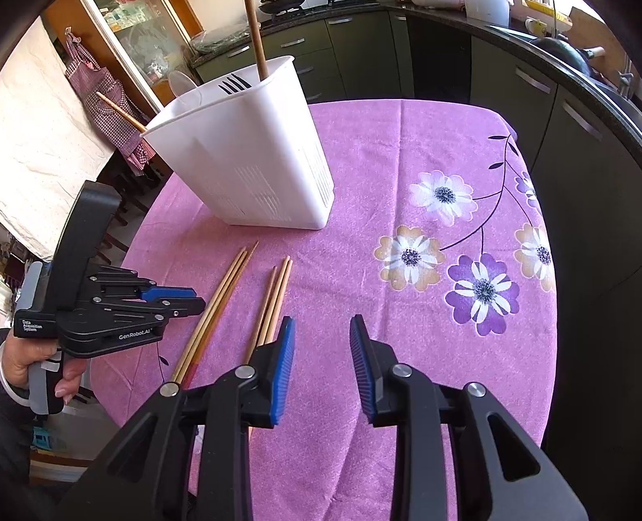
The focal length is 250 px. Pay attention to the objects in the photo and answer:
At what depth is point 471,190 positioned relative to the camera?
225mm

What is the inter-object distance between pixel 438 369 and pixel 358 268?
11.1 cm

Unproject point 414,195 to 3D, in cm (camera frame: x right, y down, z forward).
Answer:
(9.6, -6.7, 24.0)

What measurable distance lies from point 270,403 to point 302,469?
0.147 m

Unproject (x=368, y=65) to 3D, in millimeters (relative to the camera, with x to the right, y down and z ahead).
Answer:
(315, -1291, 1265)

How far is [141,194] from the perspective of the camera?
6.243ft

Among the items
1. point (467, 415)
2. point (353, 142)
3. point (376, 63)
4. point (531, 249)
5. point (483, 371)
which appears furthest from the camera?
point (376, 63)

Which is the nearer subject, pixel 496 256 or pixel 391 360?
pixel 391 360

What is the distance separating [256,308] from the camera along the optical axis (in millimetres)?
228

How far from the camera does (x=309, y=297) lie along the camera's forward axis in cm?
21.9

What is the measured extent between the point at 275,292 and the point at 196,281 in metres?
0.111

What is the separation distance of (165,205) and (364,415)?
0.427m

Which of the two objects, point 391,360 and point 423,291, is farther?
point 423,291

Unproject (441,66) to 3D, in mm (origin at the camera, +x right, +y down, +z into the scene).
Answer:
(532, -863, 759)

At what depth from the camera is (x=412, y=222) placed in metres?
0.226

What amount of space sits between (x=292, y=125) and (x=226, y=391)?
0.516 feet

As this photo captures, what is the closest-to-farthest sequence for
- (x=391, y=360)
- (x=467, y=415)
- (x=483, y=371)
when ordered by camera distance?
(x=467, y=415)
(x=391, y=360)
(x=483, y=371)

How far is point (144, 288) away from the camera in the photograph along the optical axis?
0.191m

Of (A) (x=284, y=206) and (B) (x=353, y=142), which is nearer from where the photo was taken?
(A) (x=284, y=206)

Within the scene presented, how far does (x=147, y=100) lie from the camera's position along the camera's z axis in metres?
0.787

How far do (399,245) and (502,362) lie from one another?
138 mm

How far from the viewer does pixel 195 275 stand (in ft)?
0.884

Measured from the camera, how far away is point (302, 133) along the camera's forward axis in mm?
166
